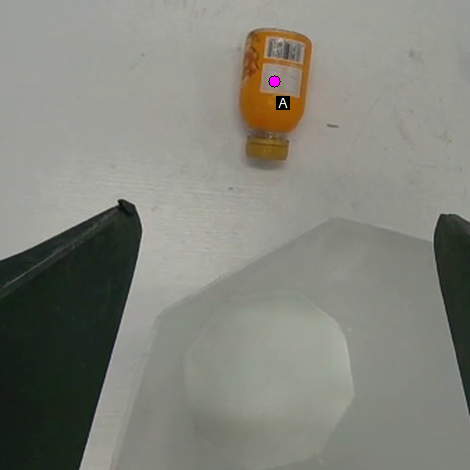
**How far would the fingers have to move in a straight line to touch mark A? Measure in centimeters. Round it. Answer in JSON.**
{"estimate_cm": 35}

